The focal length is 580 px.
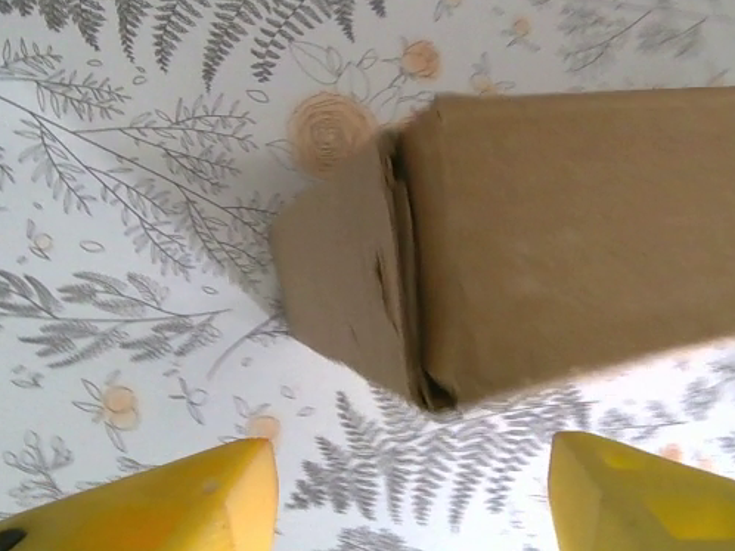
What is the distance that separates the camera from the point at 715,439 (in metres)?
0.323

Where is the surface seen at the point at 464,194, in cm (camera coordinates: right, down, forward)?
(1.6, -1.3, 9.3)

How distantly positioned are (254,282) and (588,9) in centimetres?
22.1

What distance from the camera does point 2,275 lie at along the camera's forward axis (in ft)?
0.728

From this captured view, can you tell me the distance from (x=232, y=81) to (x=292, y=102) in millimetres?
26

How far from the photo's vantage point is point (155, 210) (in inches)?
9.28

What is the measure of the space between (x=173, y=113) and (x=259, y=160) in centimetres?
3.8

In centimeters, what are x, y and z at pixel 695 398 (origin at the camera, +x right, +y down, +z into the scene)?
(18.8, 7.0, 31.8)

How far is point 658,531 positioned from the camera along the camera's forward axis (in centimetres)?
6.3

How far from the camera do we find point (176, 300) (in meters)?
0.239

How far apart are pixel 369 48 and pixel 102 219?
13.5cm

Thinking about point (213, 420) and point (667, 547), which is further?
point (213, 420)

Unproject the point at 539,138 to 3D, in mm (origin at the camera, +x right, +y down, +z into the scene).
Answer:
(30, -24, 99)

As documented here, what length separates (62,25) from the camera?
223mm

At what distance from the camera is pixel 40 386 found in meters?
0.227

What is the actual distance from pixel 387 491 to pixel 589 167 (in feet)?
0.679

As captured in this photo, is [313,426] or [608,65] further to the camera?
[608,65]

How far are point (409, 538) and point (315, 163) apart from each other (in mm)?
178

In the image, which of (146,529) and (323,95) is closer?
(146,529)

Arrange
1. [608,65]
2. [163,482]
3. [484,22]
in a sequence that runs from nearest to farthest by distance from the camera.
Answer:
[163,482]
[484,22]
[608,65]

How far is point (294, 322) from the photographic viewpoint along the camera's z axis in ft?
0.781

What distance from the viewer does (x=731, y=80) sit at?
0.318 meters

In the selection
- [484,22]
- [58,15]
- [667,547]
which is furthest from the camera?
[484,22]
